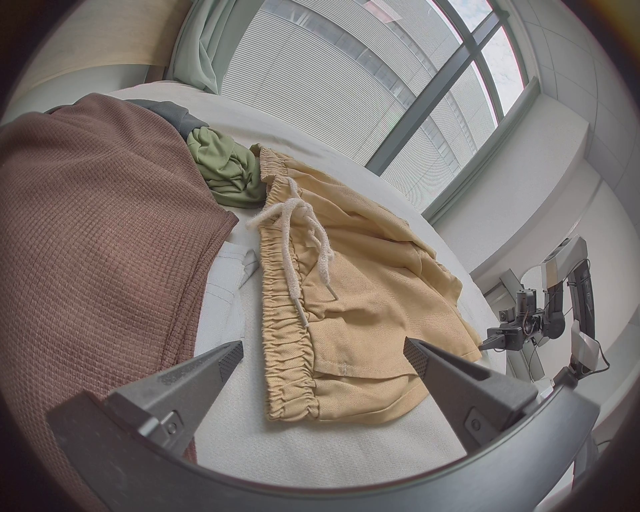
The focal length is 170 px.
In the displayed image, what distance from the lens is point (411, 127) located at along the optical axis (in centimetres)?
102.0

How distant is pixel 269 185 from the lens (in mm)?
162

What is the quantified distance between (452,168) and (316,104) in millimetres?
1590

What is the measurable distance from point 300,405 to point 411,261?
22.1 cm

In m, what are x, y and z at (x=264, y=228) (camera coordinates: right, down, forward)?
(-0.044, -0.022, 0.133)

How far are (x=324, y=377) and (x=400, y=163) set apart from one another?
1698 mm

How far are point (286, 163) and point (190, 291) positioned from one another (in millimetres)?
166

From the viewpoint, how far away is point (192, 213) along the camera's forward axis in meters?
0.101

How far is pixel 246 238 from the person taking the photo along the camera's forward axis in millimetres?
148

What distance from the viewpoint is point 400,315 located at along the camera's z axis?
181mm

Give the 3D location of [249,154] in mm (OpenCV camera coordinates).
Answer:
(-82, -120, 176)

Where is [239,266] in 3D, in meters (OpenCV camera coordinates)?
(-0.055, 0.006, 0.111)

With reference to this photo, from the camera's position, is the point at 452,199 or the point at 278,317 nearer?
the point at 278,317

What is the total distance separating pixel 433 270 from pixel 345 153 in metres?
1.274

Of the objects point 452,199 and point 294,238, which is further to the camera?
point 452,199

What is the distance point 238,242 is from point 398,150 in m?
1.530

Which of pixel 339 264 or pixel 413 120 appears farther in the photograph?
pixel 413 120

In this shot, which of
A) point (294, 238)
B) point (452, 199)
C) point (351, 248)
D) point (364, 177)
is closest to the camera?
point (294, 238)

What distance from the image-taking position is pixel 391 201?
27.87 inches

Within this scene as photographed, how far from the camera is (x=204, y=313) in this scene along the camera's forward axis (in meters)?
0.080

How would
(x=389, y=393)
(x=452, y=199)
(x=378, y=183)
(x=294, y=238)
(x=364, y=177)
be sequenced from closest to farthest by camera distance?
(x=389, y=393) < (x=294, y=238) < (x=364, y=177) < (x=378, y=183) < (x=452, y=199)

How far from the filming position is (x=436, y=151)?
1274 mm

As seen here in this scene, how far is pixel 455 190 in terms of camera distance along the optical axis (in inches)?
59.67
